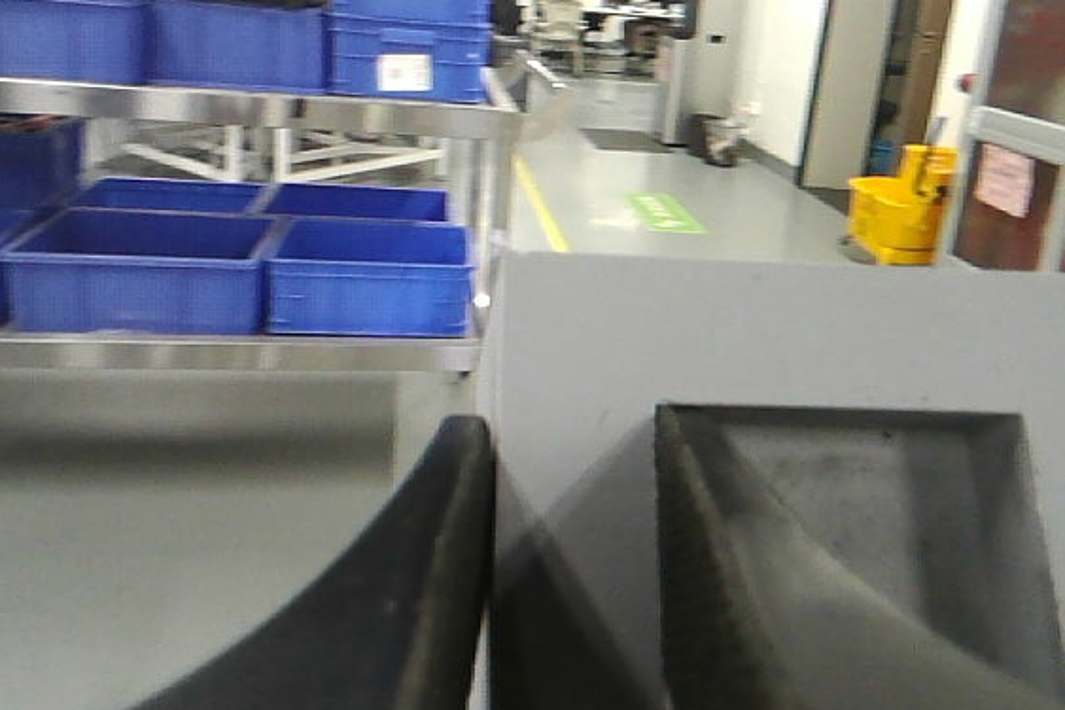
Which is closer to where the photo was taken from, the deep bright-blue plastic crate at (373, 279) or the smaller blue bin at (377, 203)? Looks like the deep bright-blue plastic crate.
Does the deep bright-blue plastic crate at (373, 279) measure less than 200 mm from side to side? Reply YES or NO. NO
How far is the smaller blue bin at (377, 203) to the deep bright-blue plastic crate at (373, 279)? That's roughly 57.4 cm.
